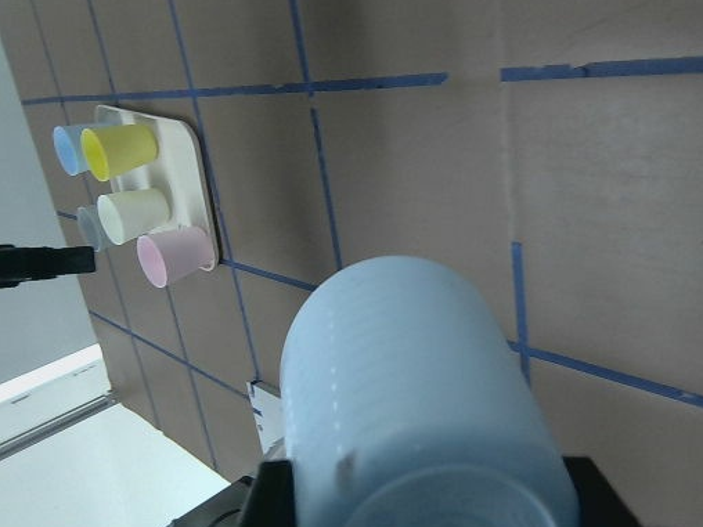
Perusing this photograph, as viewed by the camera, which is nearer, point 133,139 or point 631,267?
point 631,267

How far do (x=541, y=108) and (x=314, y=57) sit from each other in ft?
0.852

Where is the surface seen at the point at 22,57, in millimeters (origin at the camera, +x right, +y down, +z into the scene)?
(-631, -397, 1258)

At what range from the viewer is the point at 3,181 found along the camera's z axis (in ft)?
5.159

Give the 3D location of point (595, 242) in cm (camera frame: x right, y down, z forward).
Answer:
(18.4, -1.6, 47.8)

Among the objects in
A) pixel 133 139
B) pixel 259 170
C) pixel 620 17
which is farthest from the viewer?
pixel 133 139

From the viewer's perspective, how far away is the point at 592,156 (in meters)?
0.457

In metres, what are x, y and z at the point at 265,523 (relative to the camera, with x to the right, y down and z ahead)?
(-0.017, 0.050, 0.126)

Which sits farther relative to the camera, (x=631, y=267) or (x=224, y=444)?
(x=224, y=444)

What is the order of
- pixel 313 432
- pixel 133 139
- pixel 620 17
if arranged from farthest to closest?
pixel 133 139 > pixel 620 17 > pixel 313 432

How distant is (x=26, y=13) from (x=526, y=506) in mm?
1304

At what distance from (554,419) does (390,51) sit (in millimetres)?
357

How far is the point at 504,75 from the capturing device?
1.600ft

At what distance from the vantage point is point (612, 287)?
481 mm

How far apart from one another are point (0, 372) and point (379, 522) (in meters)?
1.860

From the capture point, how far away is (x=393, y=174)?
616mm

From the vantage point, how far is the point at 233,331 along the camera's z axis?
0.991m

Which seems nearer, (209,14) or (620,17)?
(620,17)

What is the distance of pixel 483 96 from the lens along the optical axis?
20.01 inches

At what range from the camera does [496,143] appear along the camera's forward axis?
51.5cm

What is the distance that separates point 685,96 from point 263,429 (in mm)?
795

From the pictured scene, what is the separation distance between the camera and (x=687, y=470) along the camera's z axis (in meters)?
0.487

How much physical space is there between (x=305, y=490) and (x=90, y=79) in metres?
1.075
